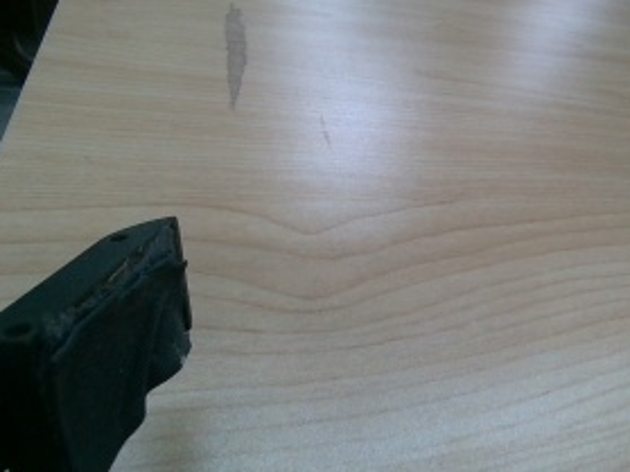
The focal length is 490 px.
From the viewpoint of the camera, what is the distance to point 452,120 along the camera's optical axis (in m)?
0.22

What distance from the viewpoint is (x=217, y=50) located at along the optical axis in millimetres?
227

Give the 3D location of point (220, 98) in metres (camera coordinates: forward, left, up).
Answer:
(0.203, 0.037, 0.056)

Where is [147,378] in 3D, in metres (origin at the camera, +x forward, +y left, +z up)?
(0.083, 0.026, -0.023)

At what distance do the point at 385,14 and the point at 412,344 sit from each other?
220mm

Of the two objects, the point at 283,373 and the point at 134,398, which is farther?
the point at 283,373

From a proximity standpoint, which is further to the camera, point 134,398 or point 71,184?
point 71,184

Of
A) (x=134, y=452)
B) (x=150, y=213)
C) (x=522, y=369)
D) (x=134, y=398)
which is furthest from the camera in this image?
(x=150, y=213)

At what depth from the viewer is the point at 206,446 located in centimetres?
11.3

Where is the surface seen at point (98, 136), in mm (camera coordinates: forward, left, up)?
(177, 73, 34)

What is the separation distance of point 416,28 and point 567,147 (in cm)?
11.7

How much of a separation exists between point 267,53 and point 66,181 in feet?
0.37

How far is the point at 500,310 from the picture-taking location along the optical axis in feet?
0.49

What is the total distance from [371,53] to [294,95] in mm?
64

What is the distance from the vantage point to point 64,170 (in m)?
0.17

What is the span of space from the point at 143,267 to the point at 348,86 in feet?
0.55

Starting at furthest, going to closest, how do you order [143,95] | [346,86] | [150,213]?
[346,86]
[143,95]
[150,213]

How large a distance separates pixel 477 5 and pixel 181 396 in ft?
1.04

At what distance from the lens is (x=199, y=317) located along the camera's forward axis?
0.444ft

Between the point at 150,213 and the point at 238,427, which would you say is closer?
the point at 238,427

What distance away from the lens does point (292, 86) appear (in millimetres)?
217

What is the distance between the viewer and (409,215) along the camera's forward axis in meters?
0.17

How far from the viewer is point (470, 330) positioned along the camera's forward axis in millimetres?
143
